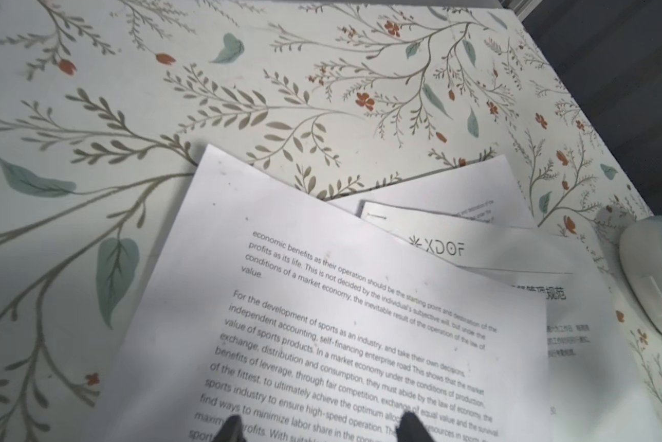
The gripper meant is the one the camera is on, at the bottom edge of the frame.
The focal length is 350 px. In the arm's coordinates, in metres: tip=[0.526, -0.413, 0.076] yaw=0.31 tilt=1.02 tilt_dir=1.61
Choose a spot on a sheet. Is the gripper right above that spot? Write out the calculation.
Sheet: pixel (300, 323)
Where the gripper would land: (265, 437)
Error right in the picture ~ 0.013 m
Error up in the picture ~ 0.042 m
Picture right, in the arm's axes = (cos(yaw), sin(yaw)) = (cos(0.31), sin(0.31)) = (0.952, 0.305)
Picture up, in the arm's axes = (-sin(yaw), cos(yaw)) = (-0.305, 0.952)
Move = error right * picture right + error up * picture up = 0.013 * (0.952, 0.305) + 0.042 * (-0.305, 0.952) = (0.000, 0.044) m
Goal = tip + move = (0.526, -0.413) + (0.000, 0.044) = (0.526, -0.369) m
Distance to move = sqrt(0.000**2 + 0.044**2) = 0.044 m
Lined up (within 0.02 m)? 0.044 >= 0.02, so no
